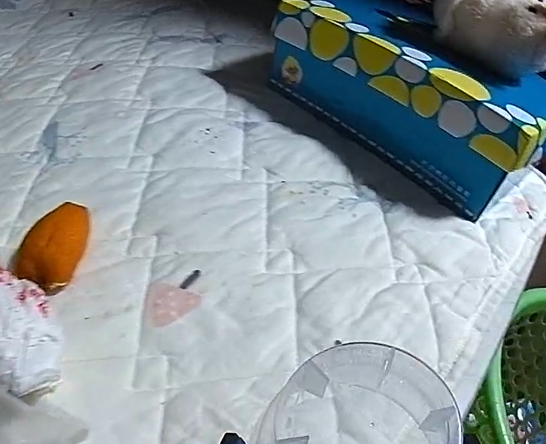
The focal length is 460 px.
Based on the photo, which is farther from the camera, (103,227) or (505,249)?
(505,249)

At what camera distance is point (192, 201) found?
0.282 meters

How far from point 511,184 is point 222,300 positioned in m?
0.236

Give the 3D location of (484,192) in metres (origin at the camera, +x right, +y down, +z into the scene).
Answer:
(0.142, -0.025, 0.294)

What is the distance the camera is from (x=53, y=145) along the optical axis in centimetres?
30.7

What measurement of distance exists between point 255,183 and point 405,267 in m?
0.110

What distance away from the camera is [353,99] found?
0.342 meters

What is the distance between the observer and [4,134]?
0.313 metres

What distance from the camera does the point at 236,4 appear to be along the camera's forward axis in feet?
1.906

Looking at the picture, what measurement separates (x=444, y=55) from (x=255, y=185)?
0.173m

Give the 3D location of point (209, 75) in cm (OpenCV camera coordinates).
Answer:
(-6.0, -13.5, 40.8)

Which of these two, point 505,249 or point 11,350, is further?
point 505,249

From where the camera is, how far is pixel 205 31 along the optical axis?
0.492 m

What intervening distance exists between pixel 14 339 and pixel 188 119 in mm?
231

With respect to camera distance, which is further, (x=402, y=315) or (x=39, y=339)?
(x=402, y=315)

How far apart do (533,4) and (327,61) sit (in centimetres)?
15.9

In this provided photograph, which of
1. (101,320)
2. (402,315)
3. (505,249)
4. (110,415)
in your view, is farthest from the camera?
(505,249)

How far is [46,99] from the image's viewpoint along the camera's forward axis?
35.2 centimetres

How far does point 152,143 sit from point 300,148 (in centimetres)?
10.7

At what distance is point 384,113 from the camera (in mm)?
326

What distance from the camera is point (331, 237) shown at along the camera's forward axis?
27.8 centimetres

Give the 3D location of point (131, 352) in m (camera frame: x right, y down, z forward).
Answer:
(-0.067, 0.057, 0.203)

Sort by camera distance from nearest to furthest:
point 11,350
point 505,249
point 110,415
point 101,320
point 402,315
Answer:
point 11,350 < point 110,415 < point 101,320 < point 402,315 < point 505,249
